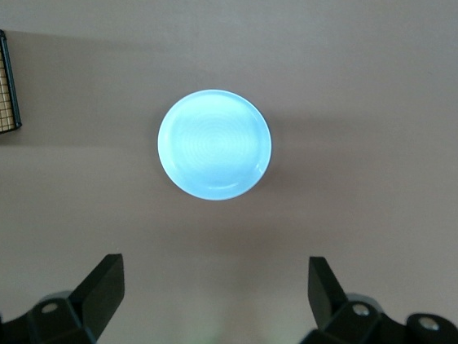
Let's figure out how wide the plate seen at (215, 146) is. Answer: approximately 186 millimeters
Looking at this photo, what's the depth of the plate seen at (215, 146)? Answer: approximately 530 millimeters
